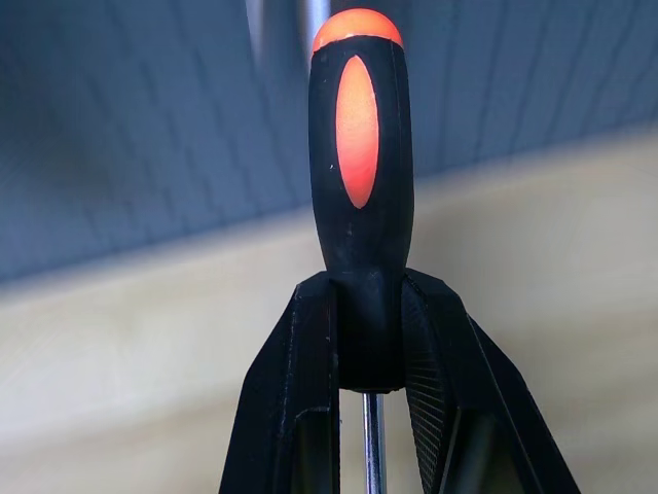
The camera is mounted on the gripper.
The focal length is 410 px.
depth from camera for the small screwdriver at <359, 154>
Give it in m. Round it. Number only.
0.09

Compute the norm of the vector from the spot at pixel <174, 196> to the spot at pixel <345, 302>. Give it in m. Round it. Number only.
0.22

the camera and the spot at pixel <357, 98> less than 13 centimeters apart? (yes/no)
Yes

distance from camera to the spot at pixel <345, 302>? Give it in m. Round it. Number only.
0.09

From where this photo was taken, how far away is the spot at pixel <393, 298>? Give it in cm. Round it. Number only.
9

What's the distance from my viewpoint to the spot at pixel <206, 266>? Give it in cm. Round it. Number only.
26

